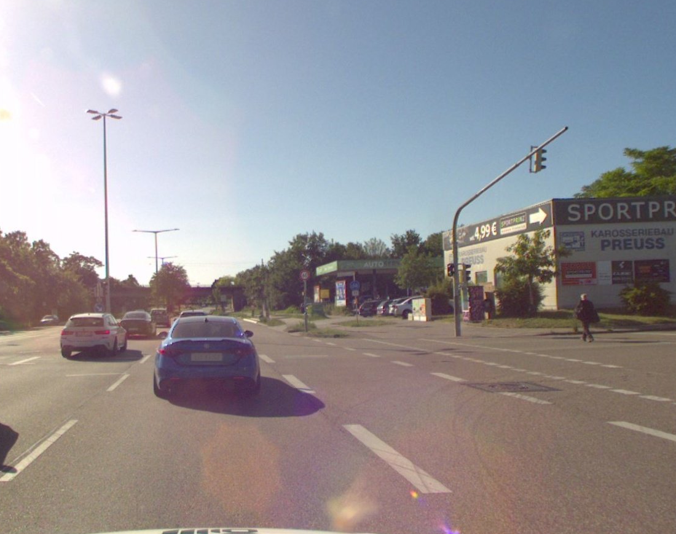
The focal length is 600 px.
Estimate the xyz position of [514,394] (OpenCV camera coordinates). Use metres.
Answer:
(2.78, 2.14, 10.82)

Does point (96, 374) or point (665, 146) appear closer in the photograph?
point (96, 374)

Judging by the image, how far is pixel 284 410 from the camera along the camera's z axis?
872cm

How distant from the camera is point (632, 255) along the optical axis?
3698 centimetres

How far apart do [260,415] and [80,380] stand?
5.92 meters

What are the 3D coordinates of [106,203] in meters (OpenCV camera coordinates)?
(-15.23, -4.19, 36.77)

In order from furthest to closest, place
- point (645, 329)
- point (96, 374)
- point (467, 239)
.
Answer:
point (467, 239) → point (645, 329) → point (96, 374)

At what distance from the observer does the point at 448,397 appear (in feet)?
34.4

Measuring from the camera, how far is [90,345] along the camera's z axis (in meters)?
17.3

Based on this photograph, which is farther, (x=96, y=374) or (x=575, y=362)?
(x=575, y=362)

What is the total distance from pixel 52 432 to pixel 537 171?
19.3 meters

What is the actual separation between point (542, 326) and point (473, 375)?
1877cm

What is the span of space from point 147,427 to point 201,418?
92cm

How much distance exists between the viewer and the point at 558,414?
29.2 feet

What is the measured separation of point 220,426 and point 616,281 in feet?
109

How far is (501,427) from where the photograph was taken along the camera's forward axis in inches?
309

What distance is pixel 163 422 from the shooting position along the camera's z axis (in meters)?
7.65

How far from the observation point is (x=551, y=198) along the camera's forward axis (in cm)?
3662

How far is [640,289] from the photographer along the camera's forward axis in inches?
1310

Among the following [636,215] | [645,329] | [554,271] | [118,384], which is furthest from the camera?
[636,215]

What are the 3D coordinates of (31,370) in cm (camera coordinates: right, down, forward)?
(-794, 263, 1397)

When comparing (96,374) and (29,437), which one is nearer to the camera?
(29,437)

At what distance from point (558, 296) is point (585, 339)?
12572 millimetres
